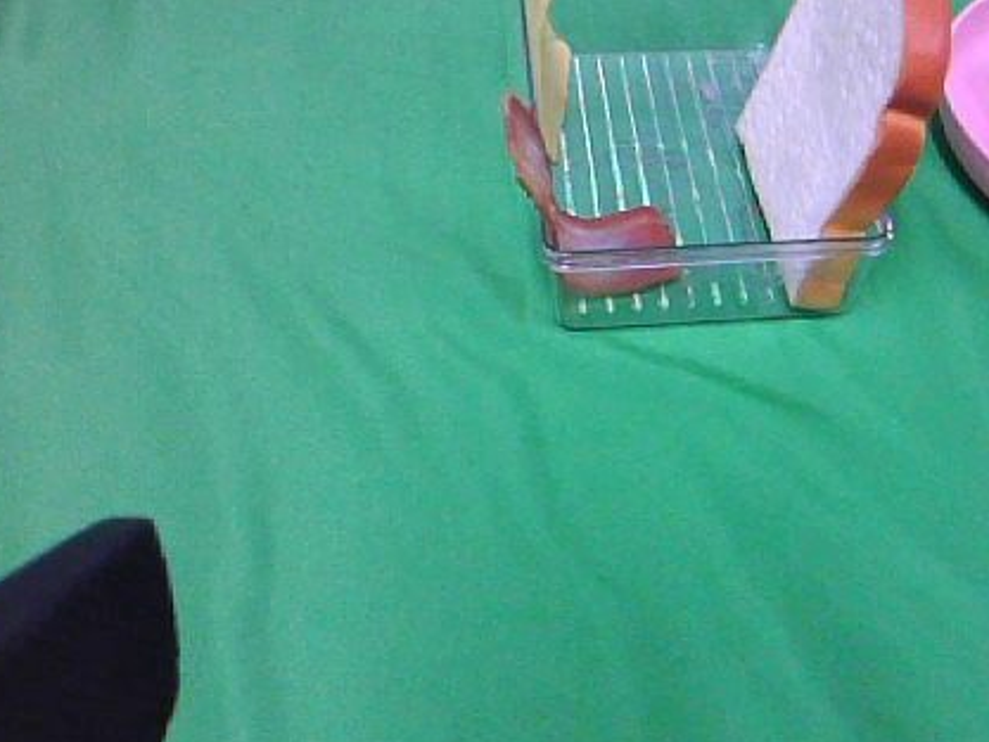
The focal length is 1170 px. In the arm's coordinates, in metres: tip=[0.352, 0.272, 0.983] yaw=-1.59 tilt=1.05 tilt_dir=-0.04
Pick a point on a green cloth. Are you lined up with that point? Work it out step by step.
Green cloth: pixel (688, 610)
Going straight down, the gripper lands: below the image
Offset right in the image ~ 0.031 m
Offset up in the image ~ 0.110 m
Image right, in the arm's axes = (cos(yaw), sin(yaw)) = (cos(-1.59), sin(-1.59)) = (-0.019, -1.000)
Image up, in the arm's axes = (-sin(yaw), cos(yaw)) = (1.000, -0.019)
Move = offset right * image right + offset up * image up = 0.031 * (-0.019, -1.000) + 0.110 * (1.000, -0.019) = (0.109, -0.033) m
Goal = tip + move = (0.352, 0.272) + (0.109, -0.033) = (0.461, 0.239) m
Distance to move = sqrt(0.109**2 + (-0.033)**2) = 0.114 m
Lined up (within 0.02 m)? 0.114 >= 0.02, so no
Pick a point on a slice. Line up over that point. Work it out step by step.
Slice: pixel (847, 93)
Going straight down, the gripper lands: below the image
Offset right in the image ~ 0.085 m
Offset up in the image ~ 0.276 m
Image right, in the arm's axes = (cos(yaw), sin(yaw)) = (cos(-1.59), sin(-1.59)) = (-0.019, -1.000)
Image up, in the arm's axes = (-sin(yaw), cos(yaw)) = (1.000, -0.019)
Move = offset right * image right + offset up * image up = 0.085 * (-0.019, -1.000) + 0.276 * (1.000, -0.019) = (0.274, -0.090) m
Goal = tip + move = (0.352, 0.272) + (0.274, -0.090) = (0.626, 0.182) m
Distance to move = sqrt(0.274**2 + (-0.090)**2) = 0.288 m
Lined up already (within 0.02 m)? 0.288 >= 0.02, so no
